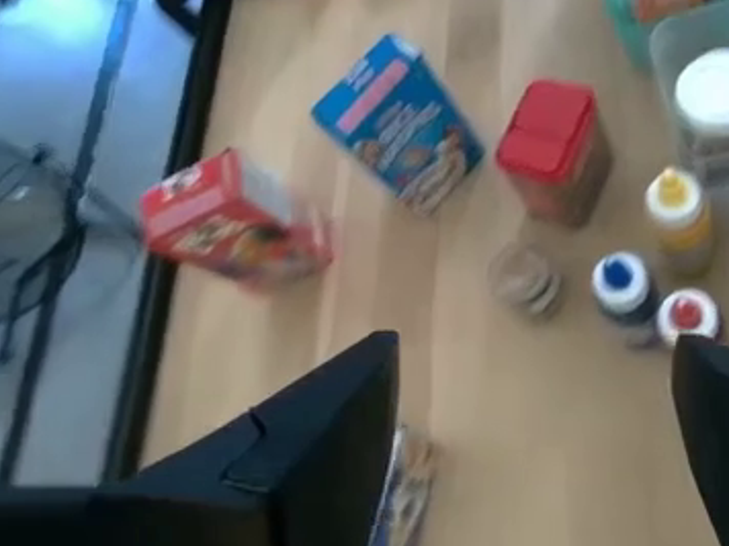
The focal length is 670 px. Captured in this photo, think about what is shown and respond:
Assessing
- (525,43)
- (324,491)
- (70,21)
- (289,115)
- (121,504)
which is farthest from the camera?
(70,21)

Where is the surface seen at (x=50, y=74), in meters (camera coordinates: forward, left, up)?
(2.422, 1.056, 0.681)

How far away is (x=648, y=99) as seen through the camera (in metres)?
0.451

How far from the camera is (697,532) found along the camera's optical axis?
0.353m

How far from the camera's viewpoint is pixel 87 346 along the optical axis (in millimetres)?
1889

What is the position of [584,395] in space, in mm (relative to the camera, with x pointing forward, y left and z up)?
(407, -140, -78)

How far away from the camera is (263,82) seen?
64.0 cm

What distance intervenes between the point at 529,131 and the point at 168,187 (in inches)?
9.27

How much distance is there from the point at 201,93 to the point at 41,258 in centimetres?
138.7

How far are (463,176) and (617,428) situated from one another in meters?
0.215

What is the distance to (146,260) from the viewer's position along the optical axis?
607 mm

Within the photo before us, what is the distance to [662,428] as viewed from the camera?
37.9 centimetres

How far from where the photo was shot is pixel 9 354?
2.004 meters

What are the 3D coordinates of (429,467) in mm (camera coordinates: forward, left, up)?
(439, -43, -127)

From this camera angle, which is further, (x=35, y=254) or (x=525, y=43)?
(x=35, y=254)

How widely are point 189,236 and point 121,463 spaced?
0.660 ft

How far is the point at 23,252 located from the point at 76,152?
1.541 ft

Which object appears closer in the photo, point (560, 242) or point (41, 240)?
point (560, 242)

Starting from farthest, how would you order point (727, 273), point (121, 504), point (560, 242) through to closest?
point (560, 242) > point (727, 273) > point (121, 504)

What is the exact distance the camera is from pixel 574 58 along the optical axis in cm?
49.1

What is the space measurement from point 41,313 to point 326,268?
170.4cm

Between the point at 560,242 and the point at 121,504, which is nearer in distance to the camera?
the point at 121,504

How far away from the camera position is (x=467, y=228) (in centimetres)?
48.6
